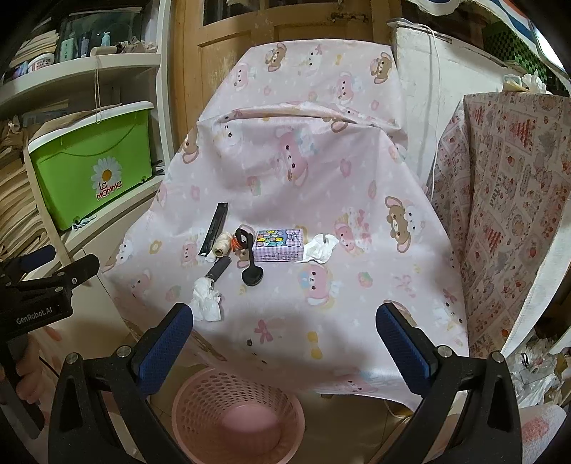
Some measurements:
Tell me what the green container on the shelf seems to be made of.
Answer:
It seems to be made of plastic.
Can you tell how far the black flat stick at (214, 234) is from the camera? Tell me briefly.
Answer:
Looks like 34.7 cm.
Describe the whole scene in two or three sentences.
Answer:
A surface draped in a pale cloth printed with cartoon animals holds a handful of small objects, including a patterned box, dark items and crumpled white pieces. A pink tub sits on the floor in front of it, and shelves with a green container stand on the left. Black gripper parts reach in from the edges of the picture, and a hand is partly visible at the left.
Can you tell if the pink perforated basket at (237, 416) is closer to the camera than the dark cylinder at (220, 268)? (yes/no)
Answer:
no
Work out how far the purple patterned box at (279, 245) is from the camera's viewpoint. Tell me briefly.
Answer:
Roughly 30.9 cm.
Which object, the black spoon at (252, 275) or the spot at (204, 414), has more distance to the camera? Tell me briefly.
Answer:
Looks like the spot at (204, 414).
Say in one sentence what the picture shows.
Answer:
The picture shows small household objects on a cloth-covered surface in a cluttered room, with black gripper parts at the edges of the view.
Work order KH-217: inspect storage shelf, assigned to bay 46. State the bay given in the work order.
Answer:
The work order gives bay 46.
